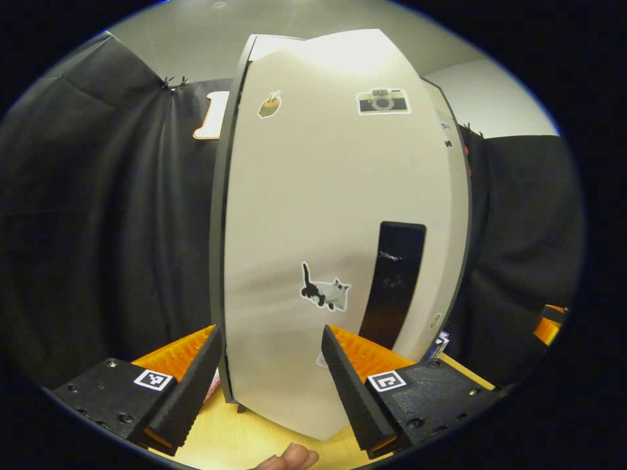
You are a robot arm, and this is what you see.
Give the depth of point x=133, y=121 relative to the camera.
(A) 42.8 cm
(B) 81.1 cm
A
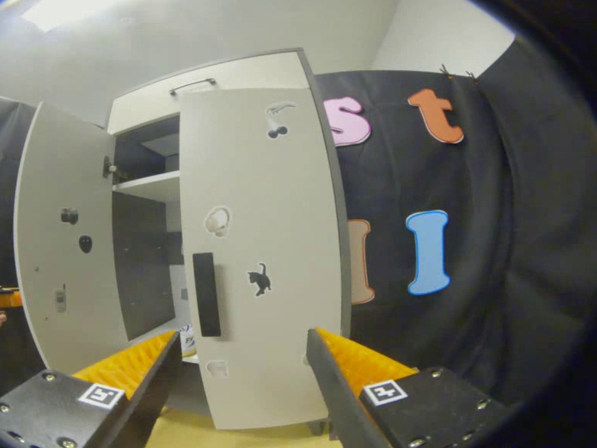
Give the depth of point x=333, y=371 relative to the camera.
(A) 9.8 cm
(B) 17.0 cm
A
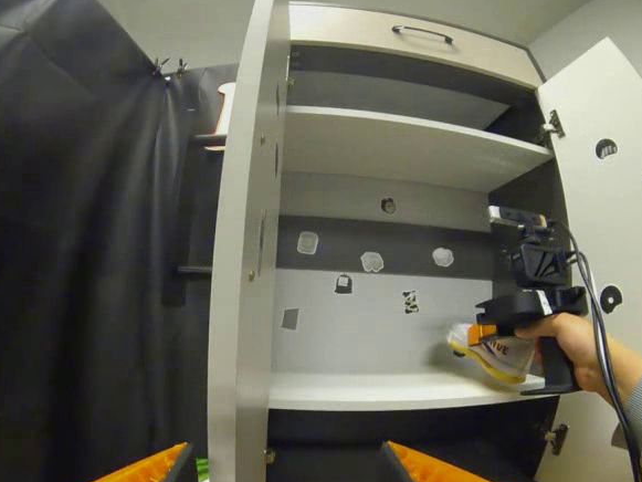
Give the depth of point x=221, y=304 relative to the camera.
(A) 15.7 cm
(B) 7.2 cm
A
